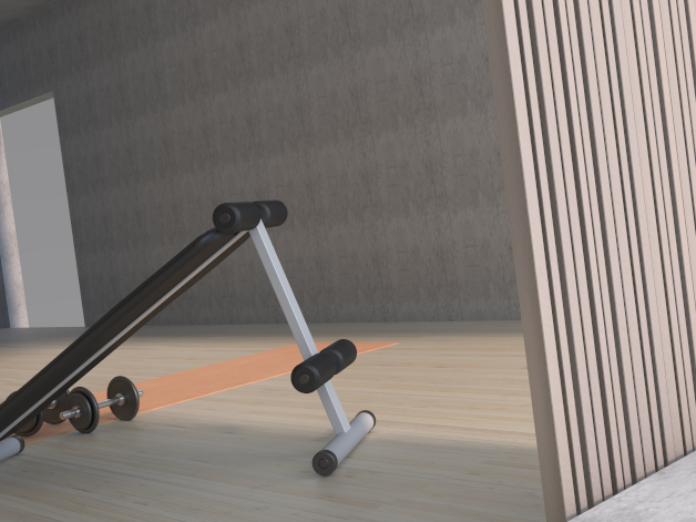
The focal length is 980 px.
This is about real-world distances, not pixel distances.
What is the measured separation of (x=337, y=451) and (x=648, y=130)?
4.66 ft

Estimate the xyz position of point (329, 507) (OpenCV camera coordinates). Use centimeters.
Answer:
(-4, 58, 231)

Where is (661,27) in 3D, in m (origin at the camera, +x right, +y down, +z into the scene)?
(0.48, -0.36, 1.53)

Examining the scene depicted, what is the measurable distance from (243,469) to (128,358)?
3.13m

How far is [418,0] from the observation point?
5.45 m

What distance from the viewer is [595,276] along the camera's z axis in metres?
1.36

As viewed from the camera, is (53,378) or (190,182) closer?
(53,378)

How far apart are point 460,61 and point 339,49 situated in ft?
3.02

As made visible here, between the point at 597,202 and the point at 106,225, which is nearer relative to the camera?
the point at 597,202

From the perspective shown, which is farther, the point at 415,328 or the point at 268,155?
the point at 268,155

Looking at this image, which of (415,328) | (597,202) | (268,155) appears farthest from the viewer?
(268,155)

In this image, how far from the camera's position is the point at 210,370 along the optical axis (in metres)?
4.80

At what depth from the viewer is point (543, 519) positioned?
2050 millimetres

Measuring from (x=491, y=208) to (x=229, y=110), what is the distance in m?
2.27

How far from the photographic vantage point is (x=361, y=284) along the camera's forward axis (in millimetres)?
6037

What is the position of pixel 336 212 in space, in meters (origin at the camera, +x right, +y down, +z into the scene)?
(-0.07, -0.30, 6.11)

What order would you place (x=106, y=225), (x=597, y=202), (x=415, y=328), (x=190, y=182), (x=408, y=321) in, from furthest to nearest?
(x=106, y=225)
(x=190, y=182)
(x=408, y=321)
(x=415, y=328)
(x=597, y=202)

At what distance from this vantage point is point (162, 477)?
280 cm

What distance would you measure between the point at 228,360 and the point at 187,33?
2888mm

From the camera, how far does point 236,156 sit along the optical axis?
6731mm

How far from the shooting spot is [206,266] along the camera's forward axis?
295 centimetres

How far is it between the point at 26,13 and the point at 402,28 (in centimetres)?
433

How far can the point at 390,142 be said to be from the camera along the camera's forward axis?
573cm
